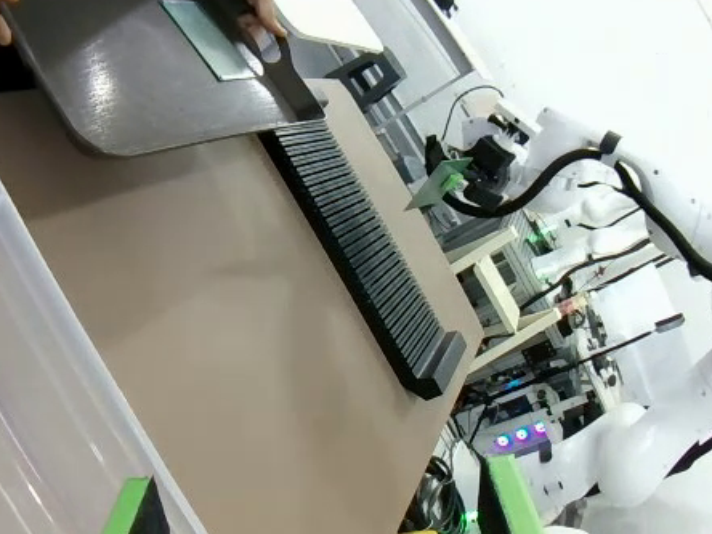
In this picture, how far from the camera is pixel 411,220?
1.104m
How far into the scene is pixel 632,310, counting from the camera?
2.541m
So how far is pixel 632,310 from pixel 411,220?
1.896m
Let me know the depth of pixel 335,435.
0.611m
Check which of pixel 374,218 and pixel 20,504 is farther from the camera.
Pixel 374,218
If I drew a straight line from pixel 374,218 to pixel 20,504, how long would it be?
0.695m
How far do you reckon pixel 428,363 is from pixel 335,435?
0.262m
